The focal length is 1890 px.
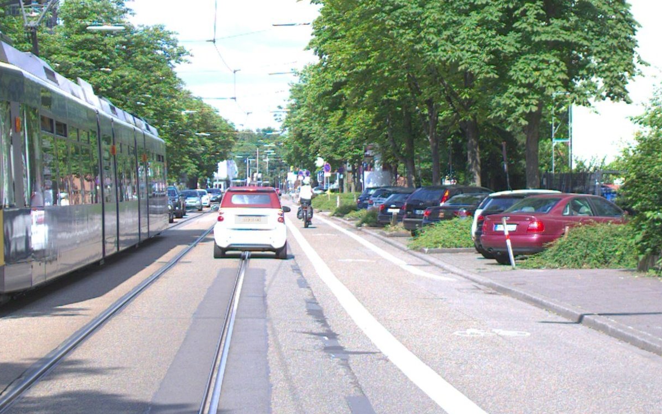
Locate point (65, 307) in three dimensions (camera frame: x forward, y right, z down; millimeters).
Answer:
(24021, -3397, 1279)

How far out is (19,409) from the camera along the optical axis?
42.8 feet

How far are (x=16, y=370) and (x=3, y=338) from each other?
3.39 metres

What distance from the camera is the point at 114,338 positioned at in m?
19.1

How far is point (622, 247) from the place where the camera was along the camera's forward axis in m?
34.9

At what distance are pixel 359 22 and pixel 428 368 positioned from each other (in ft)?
194

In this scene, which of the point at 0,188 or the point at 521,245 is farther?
the point at 521,245

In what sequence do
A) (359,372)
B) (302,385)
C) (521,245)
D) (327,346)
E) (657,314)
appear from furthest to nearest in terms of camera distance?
1. (521,245)
2. (657,314)
3. (327,346)
4. (359,372)
5. (302,385)

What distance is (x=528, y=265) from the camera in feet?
112

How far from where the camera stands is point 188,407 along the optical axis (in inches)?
513

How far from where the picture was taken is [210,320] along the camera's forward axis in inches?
844

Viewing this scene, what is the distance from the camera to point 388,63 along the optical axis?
71147 mm

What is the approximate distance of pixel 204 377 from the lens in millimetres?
15293

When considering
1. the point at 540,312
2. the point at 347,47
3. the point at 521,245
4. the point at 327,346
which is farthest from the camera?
the point at 347,47

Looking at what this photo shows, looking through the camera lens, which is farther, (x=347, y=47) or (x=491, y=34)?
(x=347, y=47)

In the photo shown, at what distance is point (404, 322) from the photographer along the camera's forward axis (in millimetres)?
21369

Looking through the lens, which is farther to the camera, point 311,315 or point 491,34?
point 491,34

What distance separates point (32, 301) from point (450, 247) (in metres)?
20.3

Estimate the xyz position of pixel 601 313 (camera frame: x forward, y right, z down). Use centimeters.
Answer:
(2241, 319, 125)

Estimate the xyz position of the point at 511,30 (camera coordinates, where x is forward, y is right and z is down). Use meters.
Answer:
(44.94, 4.27, -4.17)

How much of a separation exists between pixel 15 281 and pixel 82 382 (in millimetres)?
7071

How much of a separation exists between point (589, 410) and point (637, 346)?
5940mm

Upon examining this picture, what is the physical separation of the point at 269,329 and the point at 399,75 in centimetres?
5239
